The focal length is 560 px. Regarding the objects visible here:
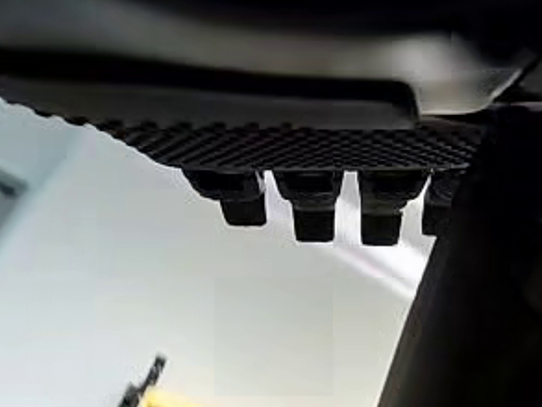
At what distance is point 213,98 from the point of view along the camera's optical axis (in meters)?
0.07

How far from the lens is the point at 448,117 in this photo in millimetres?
72

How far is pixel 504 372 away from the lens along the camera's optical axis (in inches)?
2.55

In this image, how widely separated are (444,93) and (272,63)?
0.02 meters

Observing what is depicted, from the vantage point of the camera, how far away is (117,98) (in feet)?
0.23

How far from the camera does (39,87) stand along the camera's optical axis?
0.07 meters

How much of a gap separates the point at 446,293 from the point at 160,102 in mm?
43

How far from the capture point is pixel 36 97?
2.76 inches

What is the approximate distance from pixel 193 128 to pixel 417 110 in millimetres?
33

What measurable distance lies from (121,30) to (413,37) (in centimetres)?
2.9

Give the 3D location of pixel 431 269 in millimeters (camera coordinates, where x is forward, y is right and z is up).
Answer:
(78, 23, -9)

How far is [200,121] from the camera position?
0.241 feet

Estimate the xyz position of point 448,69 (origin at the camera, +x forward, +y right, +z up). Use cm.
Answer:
(5.9, 1.9, 1.4)

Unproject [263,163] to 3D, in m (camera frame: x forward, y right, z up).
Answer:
(0.100, -0.001, 0.007)

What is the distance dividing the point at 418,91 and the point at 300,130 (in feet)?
0.08

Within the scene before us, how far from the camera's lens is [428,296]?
0.255 feet

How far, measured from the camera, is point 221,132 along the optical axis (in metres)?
0.09
